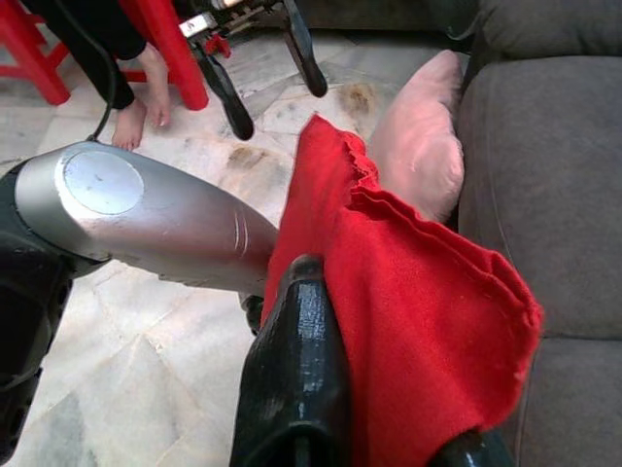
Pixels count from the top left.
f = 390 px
### How much farther from the camera is point x=342, y=174 than the red fabric at x=418, y=320 (centimeters)? Number only.
5.9

### How much distance separates the camera from point x=470, y=143 (centimeters)? Number only.
64.6

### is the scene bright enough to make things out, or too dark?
Bright enough

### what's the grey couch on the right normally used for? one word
Sitting

### I wonder if point x=372, y=257 is further away from the camera than point x=160, y=188. (yes/no)
no

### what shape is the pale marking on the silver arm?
Round, roughly circular

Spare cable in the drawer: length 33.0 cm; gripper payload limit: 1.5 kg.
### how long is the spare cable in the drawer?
The spare cable is 33.0 cm long.

